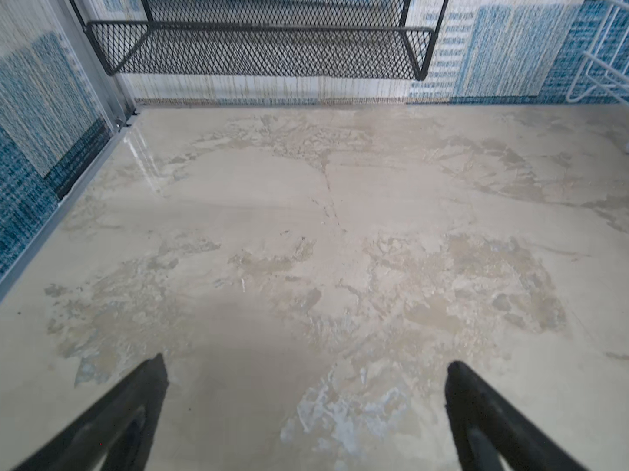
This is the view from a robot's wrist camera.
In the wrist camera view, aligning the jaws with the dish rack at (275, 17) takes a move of 3.8 cm left and 12.5 cm up.
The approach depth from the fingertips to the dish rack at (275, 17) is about 35.2 cm.
